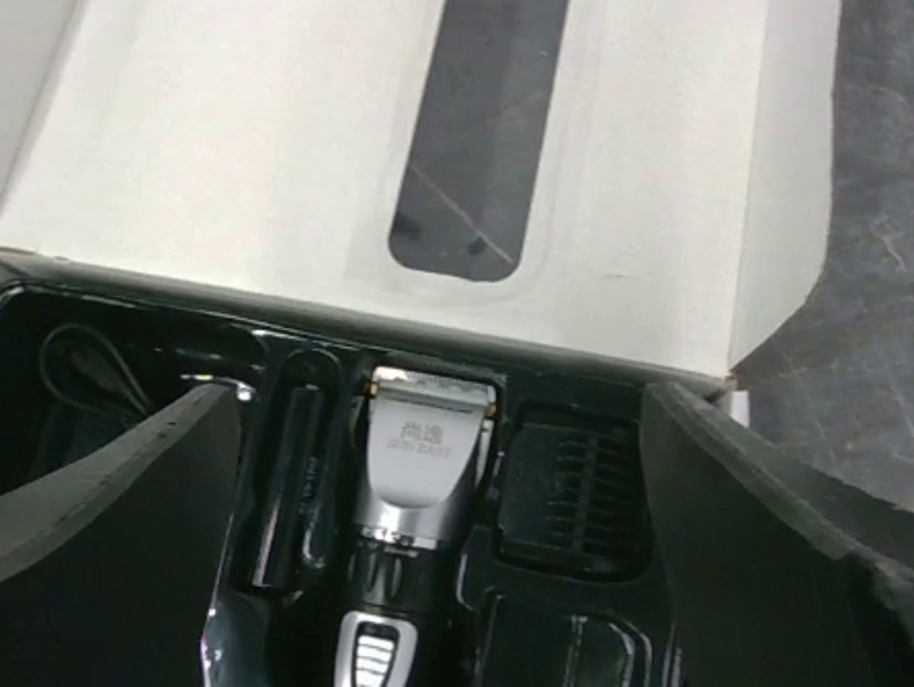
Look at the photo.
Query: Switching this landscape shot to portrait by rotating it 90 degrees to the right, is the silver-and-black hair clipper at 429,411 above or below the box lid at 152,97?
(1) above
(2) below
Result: 2
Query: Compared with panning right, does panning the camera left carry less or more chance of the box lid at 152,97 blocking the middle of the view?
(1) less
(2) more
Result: 2
